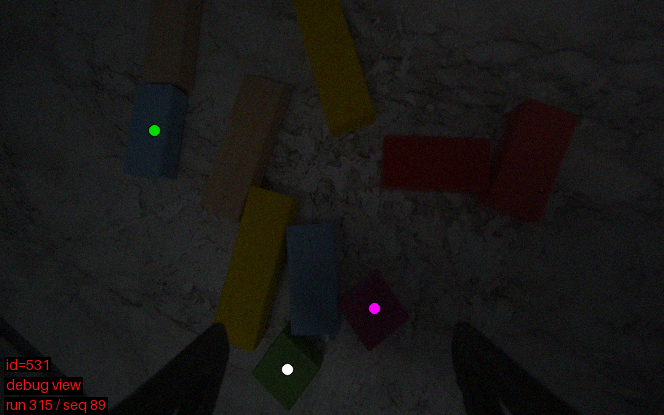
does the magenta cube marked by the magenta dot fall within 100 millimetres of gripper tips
yes

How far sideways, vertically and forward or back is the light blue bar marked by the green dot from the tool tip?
left: 124 millimetres; up: 60 millimetres; forward: 101 millimetres

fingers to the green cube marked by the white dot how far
approx. 62 millimetres

